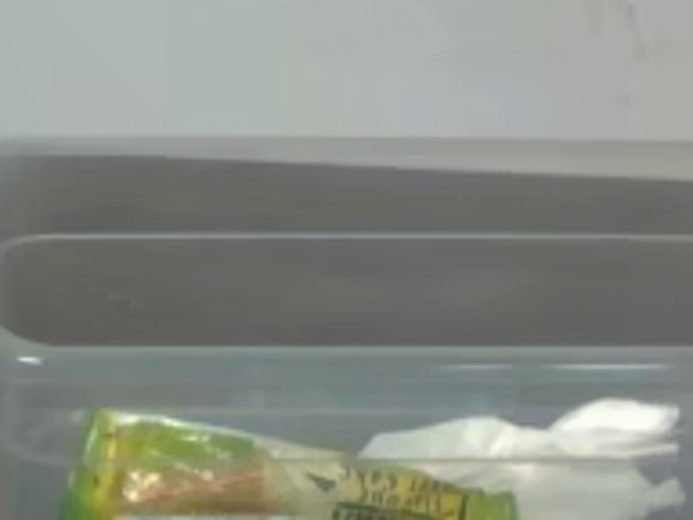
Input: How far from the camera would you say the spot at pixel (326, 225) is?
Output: roughly 15.8 in
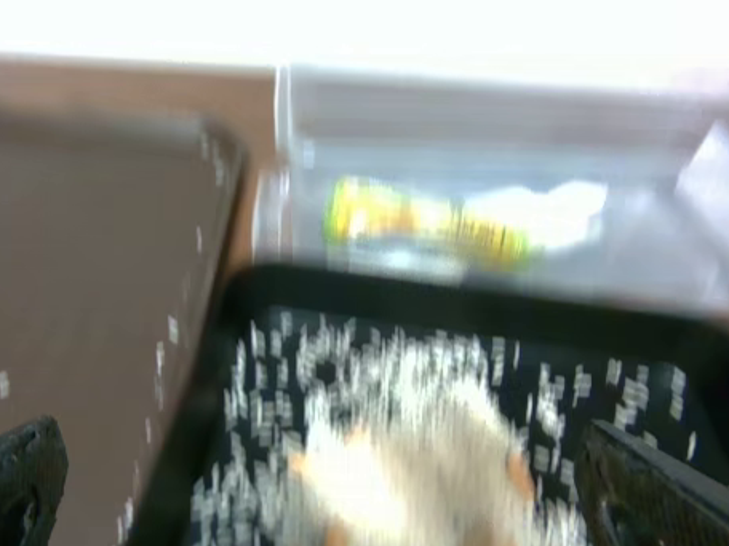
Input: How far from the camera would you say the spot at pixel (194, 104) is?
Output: roughly 19.0 in
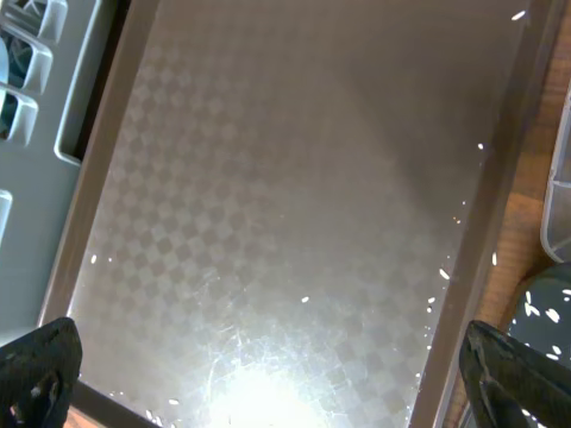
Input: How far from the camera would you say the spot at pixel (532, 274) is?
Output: roughly 8.8 in
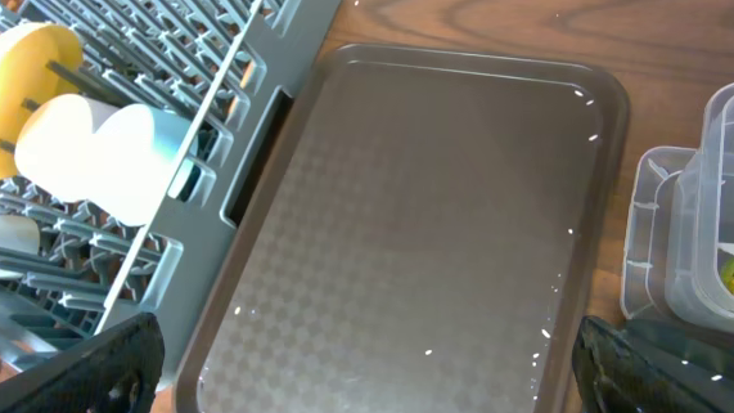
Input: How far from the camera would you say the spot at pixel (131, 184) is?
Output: roughly 13.8 in
